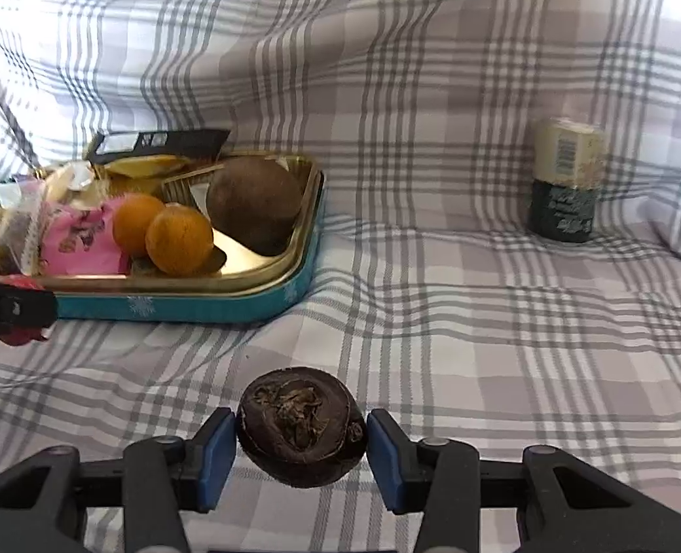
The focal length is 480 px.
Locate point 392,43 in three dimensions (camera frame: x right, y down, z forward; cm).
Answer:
(4.3, -18.2, 35.2)

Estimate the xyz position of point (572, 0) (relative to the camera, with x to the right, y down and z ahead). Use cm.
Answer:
(17.7, -20.7, 29.4)

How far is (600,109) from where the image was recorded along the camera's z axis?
33.1 centimetres

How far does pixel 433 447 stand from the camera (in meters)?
0.09

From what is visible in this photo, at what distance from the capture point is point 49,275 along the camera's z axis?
26.3cm

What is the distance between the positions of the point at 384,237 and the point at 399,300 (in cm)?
6.8

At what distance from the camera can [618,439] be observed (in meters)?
0.20

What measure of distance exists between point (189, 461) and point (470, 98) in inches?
13.97

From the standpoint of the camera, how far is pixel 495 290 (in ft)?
0.97

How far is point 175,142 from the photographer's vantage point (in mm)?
407

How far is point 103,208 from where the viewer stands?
301 mm

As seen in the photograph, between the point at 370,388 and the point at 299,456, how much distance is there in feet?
0.37

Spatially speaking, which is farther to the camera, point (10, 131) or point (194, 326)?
point (10, 131)

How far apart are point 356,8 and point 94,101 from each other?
0.26 meters

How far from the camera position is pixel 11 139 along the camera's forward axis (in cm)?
39.9

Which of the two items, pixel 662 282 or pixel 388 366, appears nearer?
pixel 388 366

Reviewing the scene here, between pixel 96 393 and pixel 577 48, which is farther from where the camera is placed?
pixel 577 48

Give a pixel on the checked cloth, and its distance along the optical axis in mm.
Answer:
(359, 35), 333 mm
